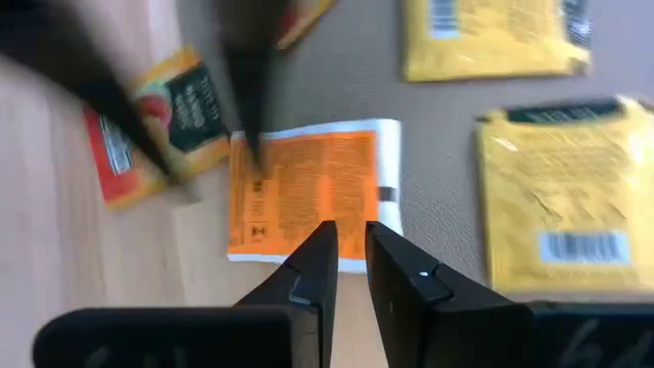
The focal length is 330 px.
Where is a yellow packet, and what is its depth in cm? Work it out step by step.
Location: (475, 39)
Endpoints: (406, 40), (589, 40)
Span in pixels = 589 - 406 = 183 px
Actual span ~ 7.7 cm
Distance = focal length * actual span / span in pixels = 330 * 7.7 / 183 = 13.9 cm
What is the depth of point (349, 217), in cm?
13.3
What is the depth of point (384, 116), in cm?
15.2
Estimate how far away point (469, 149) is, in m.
0.143
